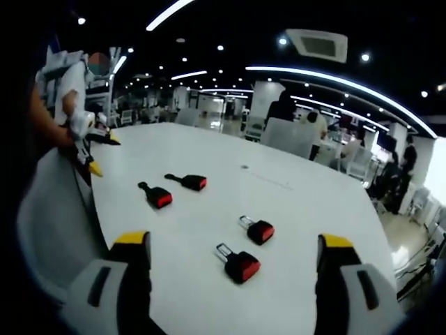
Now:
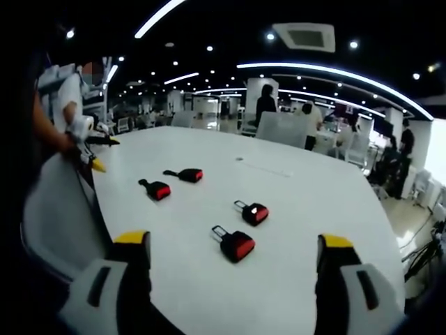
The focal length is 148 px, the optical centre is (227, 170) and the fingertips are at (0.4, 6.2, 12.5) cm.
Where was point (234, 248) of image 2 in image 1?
[240, 270]
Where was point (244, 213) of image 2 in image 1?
[249, 230]
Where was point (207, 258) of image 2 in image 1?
[210, 278]
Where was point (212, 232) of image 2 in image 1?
[217, 251]
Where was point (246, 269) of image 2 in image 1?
[250, 291]
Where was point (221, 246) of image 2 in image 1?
[225, 267]
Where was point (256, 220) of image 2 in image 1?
[262, 239]
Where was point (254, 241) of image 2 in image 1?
[260, 263]
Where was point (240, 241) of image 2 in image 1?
[246, 262]
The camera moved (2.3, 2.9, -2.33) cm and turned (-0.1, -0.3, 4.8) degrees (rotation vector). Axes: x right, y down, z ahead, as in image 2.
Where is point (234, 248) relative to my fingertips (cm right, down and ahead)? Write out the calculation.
In image 1: (240, 270)
Lens distortion: too large to triangulate
Depth ≈ 22.0 cm
Right of the camera ≈ 1.2 cm
Down from the camera ≈ 12.8 cm
From the fingertips = (right, down, depth) - fingertips = (1.2, 12.8, 22.0) - (0.4, 6.2, 12.5) = (0.8, 6.6, 9.5) cm
If I closed now, would that point be between the fingertips? no
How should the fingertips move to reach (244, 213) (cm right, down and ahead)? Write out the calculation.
In image 1: (249, 230)
Lens distortion: too large to triangulate
Depth ≈ 32.2 cm
Right of the camera = (x - centre x) × depth / focal length = (244 - 227) × 32.2 / 148 = 3.7 cm
Down from the camera = (y - centre y) × depth / focal length = (213 - 170) × 32.2 / 148 = 9.4 cm
From the fingertips = (right, down, depth) - fingertips = (3.7, 9.4, 32.2) - (0.4, 6.2, 12.5) = (3.3, 3.2, 19.7) cm
If I closed now, would that point be between the fingertips? no
